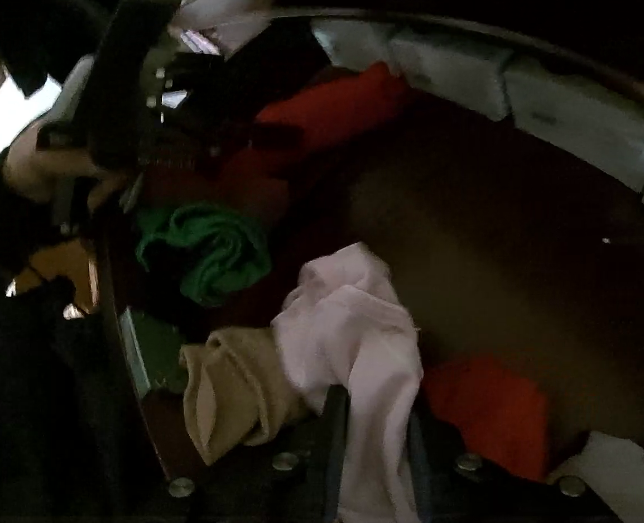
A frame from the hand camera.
Can you tell if the beige garment at (x=234, y=386) is closer to the camera than the pink underwear at (x=357, y=336)? Answer yes or no.
No.
Estimate the distance between the camera and the dark wooden drawer at (x=563, y=235).
About 13.9 centimeters.
If I'm looking through this camera, how far away is the spot at (x=442, y=258)?
About 16.7 centimeters from the camera.
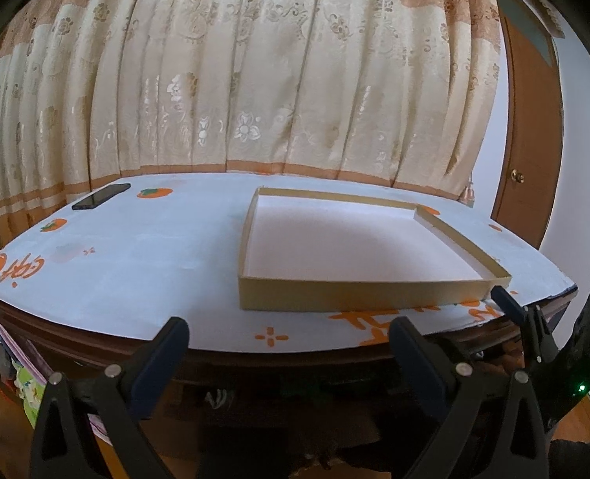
Can you tell if the dark wooden table at (x=334, y=357) is closer to the camera than the cream flowered curtain at (x=255, y=100)? Answer yes or no.
Yes.
Estimate the distance between the camera and the shallow tan box at (x=354, y=296).
About 17.5 centimeters.
If I'm looking through this camera, how far away is the dark phone at (x=100, y=196)?
About 38.1 centimeters from the camera.
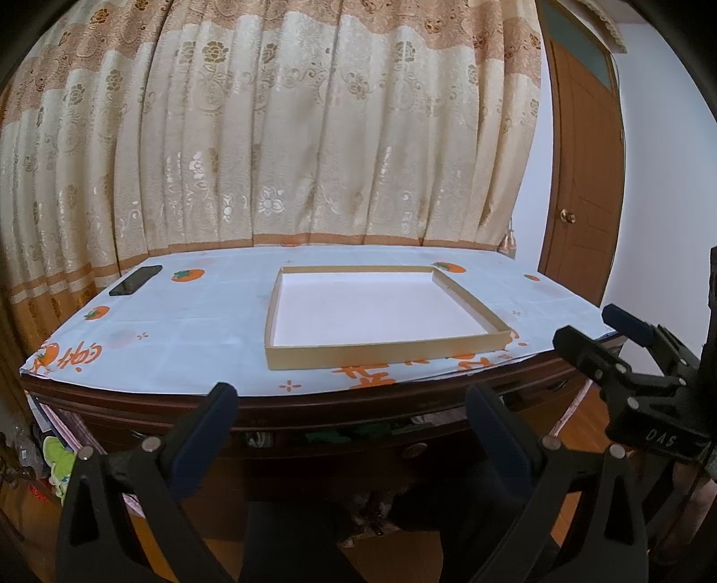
Can you tell if the persimmon-print tablecloth at (x=179, y=332) is closer to the camera than the dark wooden drawer at (x=340, y=437)? Answer yes or no.
No.
Estimate the distance between the camera and the shallow tan cardboard tray at (x=471, y=298).
About 42.0 centimeters.
If I'm looking through this camera, how far away is the spot at (x=448, y=408)?
About 28.4 centimeters from the camera.
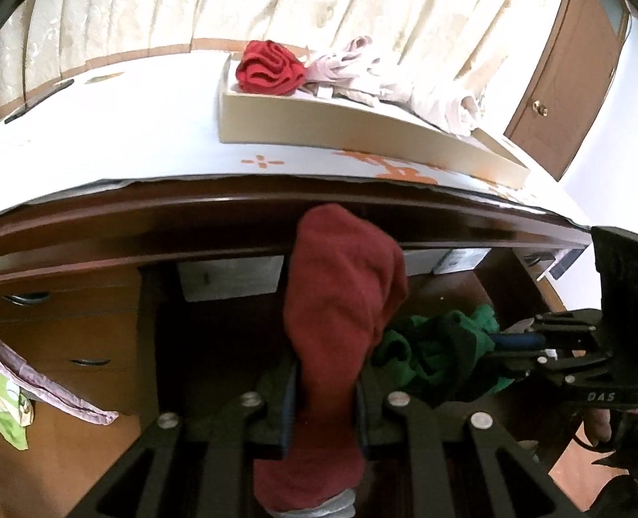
Can you tell if the shallow beige box at (x=333, y=125) is closer to the camera than the red garment at (x=270, y=69)? Answer yes or no.
Yes.
Estimate the distance between the camera and the open dark wooden drawer at (x=226, y=331).
About 22.9 centimeters.
If I'm looking through this camera, how far away is the spot at (x=154, y=249)?
About 13.7 centimeters from the camera.
